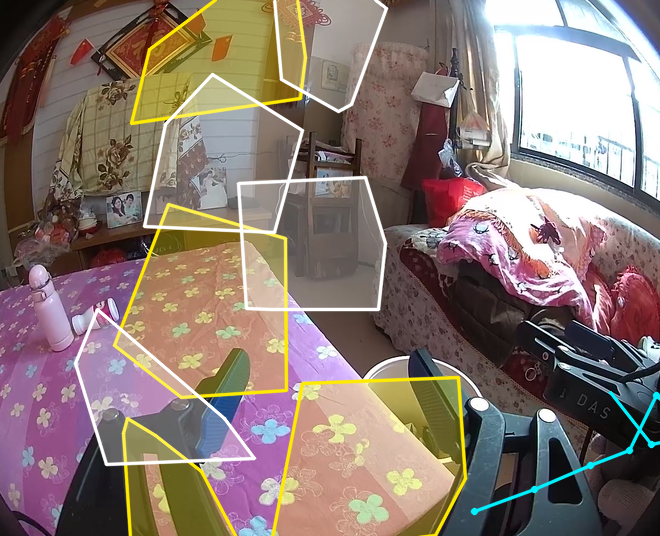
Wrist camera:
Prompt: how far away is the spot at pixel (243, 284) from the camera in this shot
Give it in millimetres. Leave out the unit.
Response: 586

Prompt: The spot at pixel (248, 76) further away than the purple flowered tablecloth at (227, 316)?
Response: yep

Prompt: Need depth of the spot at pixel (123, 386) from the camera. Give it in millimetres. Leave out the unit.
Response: 258

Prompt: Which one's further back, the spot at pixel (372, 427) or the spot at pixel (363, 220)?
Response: spot at pixel (363, 220)

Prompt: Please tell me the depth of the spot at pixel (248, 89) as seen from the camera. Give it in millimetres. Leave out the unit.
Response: 1408

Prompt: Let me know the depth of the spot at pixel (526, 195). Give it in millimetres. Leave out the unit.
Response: 860

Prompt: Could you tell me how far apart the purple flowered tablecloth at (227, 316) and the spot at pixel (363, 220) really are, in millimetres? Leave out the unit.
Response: 1414

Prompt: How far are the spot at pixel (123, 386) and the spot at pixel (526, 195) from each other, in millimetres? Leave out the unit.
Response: 1407

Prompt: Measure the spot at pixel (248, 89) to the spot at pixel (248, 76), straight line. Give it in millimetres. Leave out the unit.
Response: 109

